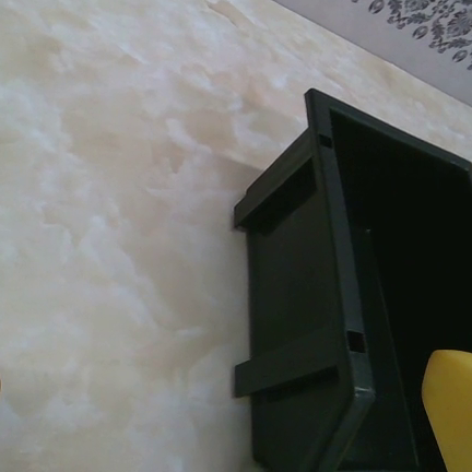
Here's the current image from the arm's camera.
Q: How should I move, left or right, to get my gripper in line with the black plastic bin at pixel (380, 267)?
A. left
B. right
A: B. right
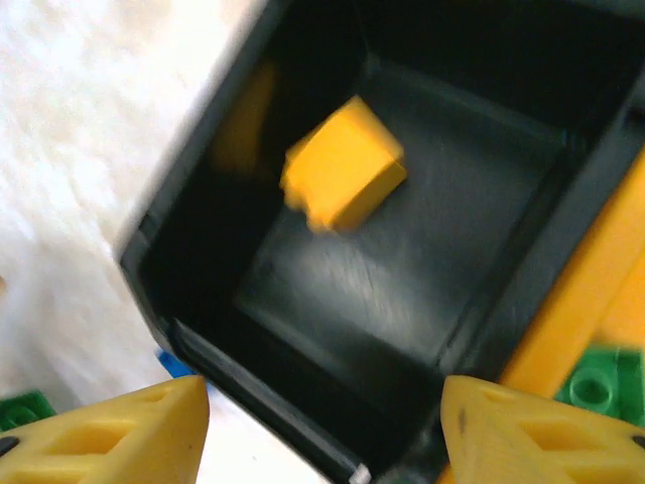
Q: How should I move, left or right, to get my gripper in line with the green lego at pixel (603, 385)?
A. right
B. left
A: A. right
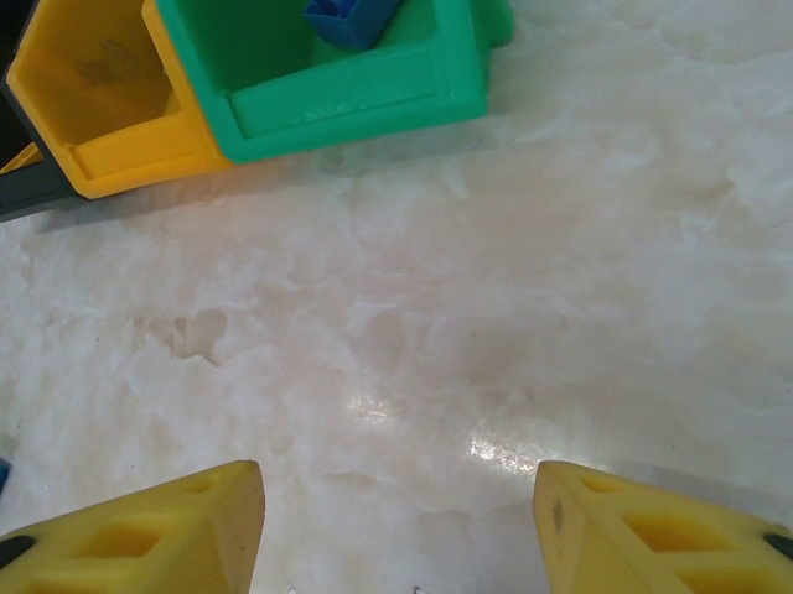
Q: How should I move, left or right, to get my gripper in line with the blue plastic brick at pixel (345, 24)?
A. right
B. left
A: B. left
